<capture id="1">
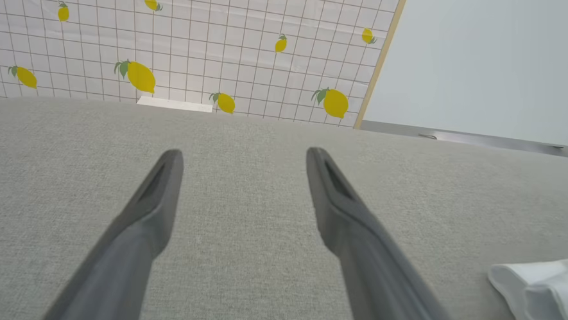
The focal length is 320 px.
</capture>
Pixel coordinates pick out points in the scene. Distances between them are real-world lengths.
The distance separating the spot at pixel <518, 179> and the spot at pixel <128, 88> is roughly 88.5 centimetres.
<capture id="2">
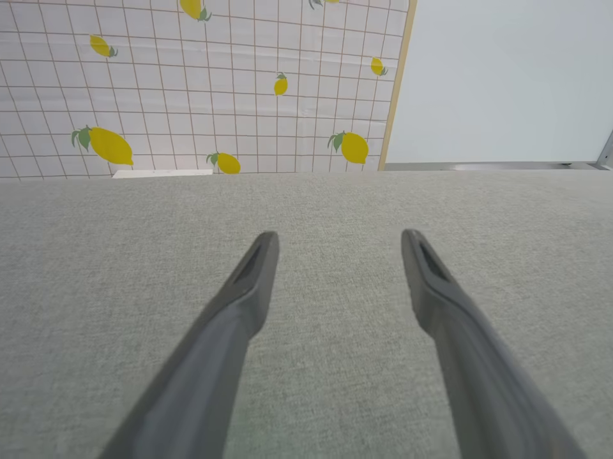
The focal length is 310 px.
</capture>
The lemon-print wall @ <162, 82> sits 66.2 centimetres from the camera.
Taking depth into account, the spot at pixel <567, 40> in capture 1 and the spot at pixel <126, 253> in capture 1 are 152.1 centimetres apart.
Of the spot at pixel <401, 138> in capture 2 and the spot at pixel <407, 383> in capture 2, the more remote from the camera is the spot at pixel <401, 138> in capture 2.
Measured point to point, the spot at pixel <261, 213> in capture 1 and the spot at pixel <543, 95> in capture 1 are 141.4 centimetres apart.
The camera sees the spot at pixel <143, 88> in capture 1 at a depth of 85.4 centimetres.
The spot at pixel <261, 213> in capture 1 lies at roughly 26.5 centimetres from the camera.
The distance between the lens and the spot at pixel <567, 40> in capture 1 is 113.8 centimetres.
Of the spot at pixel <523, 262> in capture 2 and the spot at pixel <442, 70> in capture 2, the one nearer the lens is the spot at pixel <523, 262> in capture 2.
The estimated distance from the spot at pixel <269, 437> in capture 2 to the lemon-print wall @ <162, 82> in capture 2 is 73.2 centimetres.
